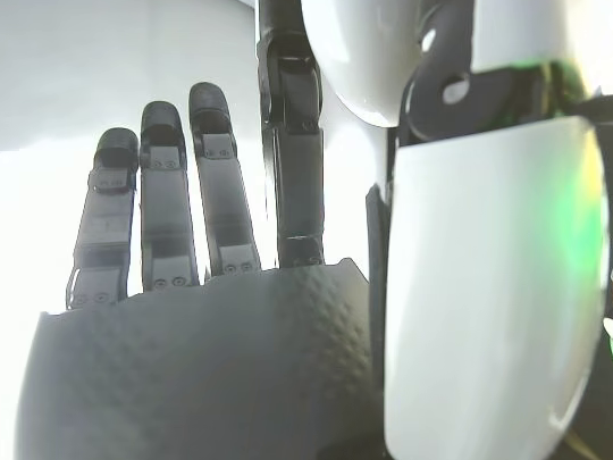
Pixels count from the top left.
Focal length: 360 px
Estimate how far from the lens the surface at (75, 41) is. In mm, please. 250
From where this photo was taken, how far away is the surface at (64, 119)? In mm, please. 248
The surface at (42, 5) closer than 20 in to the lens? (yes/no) yes
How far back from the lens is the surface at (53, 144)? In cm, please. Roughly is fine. 24
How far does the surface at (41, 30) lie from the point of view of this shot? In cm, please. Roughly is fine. 24
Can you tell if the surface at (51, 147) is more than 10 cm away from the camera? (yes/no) yes
